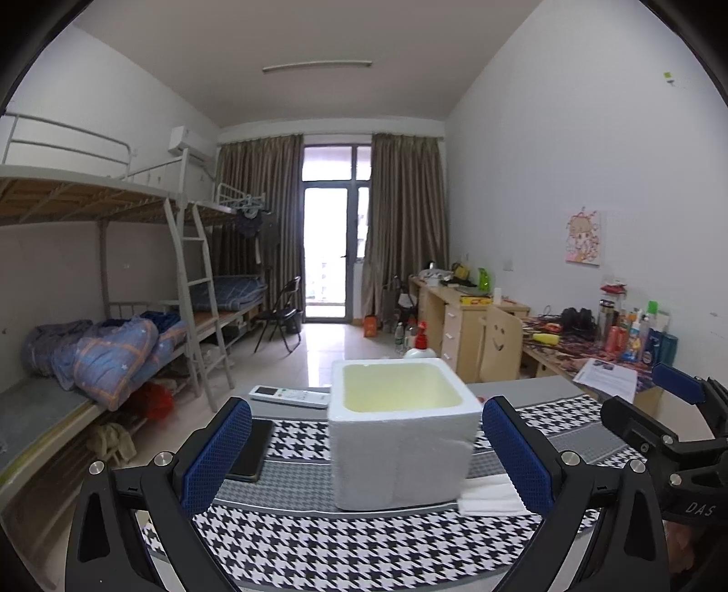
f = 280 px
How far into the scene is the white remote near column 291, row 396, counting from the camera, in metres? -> 0.600 m from the camera.
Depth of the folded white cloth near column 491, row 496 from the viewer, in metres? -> It's about 0.320 m away.
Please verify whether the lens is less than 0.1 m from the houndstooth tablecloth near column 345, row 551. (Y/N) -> N
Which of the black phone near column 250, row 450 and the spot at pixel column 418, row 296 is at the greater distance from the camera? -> The spot at pixel column 418, row 296 sits farther back.
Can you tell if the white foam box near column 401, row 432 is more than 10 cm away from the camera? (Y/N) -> Y
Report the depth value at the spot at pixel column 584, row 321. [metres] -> It's roughly 1.077 m from the lens.
